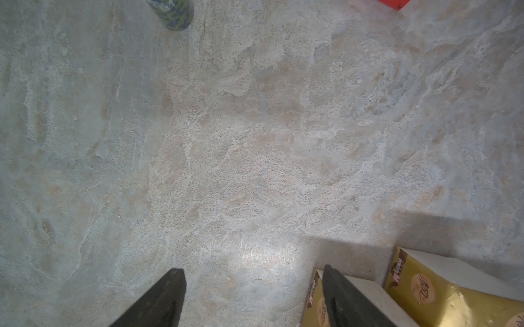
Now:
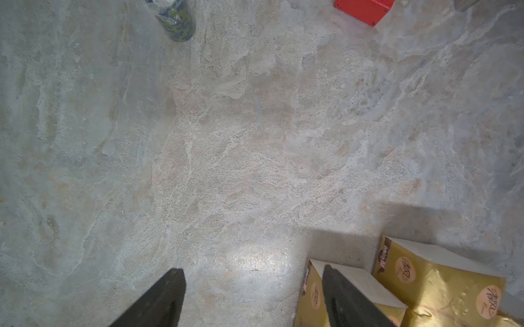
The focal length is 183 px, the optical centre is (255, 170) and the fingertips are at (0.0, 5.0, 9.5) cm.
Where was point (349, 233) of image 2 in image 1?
[360, 243]
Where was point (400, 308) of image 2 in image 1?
out of view
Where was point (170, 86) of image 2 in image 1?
[167, 81]
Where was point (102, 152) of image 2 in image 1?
[96, 154]
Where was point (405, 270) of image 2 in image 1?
[422, 289]
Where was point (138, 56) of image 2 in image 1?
[131, 47]
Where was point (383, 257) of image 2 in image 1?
[396, 270]
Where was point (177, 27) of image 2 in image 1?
[172, 14]
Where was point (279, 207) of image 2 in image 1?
[285, 214]
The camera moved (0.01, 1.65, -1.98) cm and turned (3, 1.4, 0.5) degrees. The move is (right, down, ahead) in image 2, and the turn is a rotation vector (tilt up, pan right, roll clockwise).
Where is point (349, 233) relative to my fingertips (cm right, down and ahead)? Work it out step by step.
In image 1: (360, 243)
Lens distortion: small
Corrected for the turn = (360, 243) rotated by (-3, -1.4, -0.5) degrees = (357, 252)
Disparity in y = 252 - 233 = 19 px
Pixels from centre = 252 - 170 = 82 px
Depth = (focal length * move down - pixels from centre * move ahead) / disparity = (183 * 1.65 - 82 * (-1.98)) / 19 = (301.95 - (-162.36)) / 19 = 464.31 / 19 = 24.4 cm
Right of the camera ~ 12.5 cm
Down from the camera ~ 7.8 cm
From the fingertips = (right, down, depth) - fingertips = (12.5, 7.8, 24.4) - (0.0, 5.0, 9.5) = (12.5, 2.8, 14.9) cm
Is that point where the fingertips would close? no
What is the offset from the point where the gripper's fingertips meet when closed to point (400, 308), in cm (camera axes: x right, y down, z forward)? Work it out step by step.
In image 1: out of view, so can't triangulate
Depth by eye ~ 18.0 cm
Right of the camera ~ 14.4 cm
Down from the camera ~ 12.7 cm
From the fingertips = (right, down, depth) - fingertips = (14.4, 12.7, 18.0) - (0.0, 5.0, 9.5) = (14.4, 7.7, 8.5) cm
Is that point where the fingertips would close? no
